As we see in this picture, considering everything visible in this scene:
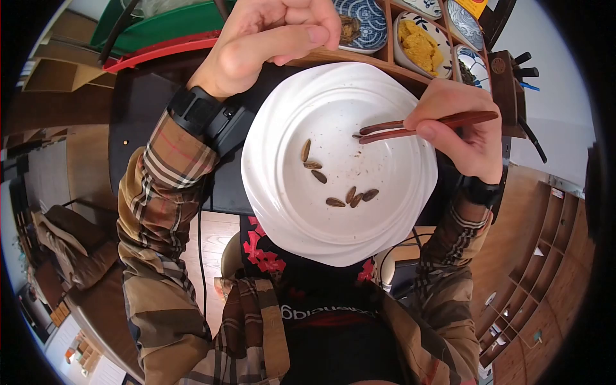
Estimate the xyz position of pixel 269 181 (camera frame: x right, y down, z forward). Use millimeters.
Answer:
(-29, -10, 185)

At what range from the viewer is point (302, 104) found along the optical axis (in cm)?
16.8

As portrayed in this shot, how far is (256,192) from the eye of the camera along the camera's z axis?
0.614ft

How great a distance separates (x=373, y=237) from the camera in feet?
0.694

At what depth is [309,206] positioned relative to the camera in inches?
8.83

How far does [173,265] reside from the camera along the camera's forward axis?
0.187 meters

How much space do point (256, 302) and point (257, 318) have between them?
3.7 centimetres

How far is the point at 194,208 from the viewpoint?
0.656 feet

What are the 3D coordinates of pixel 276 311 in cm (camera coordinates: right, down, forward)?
(-3.2, 16.3, 23.4)

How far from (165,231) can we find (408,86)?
316 millimetres

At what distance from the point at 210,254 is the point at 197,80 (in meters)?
1.153

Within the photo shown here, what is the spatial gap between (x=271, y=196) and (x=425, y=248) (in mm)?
301

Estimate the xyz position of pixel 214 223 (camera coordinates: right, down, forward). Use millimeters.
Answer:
(-470, 170, 1008)

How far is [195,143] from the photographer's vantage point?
150mm

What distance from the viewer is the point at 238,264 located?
1.647 ft

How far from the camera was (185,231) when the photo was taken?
0.218 meters
